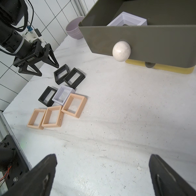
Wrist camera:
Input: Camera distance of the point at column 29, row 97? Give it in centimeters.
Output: roughly 53.8 centimeters
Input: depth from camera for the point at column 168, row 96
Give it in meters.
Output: roughly 0.280 meters
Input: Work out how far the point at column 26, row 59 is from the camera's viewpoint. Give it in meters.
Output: roughly 0.334 meters
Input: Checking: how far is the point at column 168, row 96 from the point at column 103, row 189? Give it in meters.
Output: roughly 0.264 meters
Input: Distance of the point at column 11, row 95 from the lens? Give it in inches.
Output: roughly 23.3 inches
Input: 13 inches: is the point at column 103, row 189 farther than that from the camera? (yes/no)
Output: no
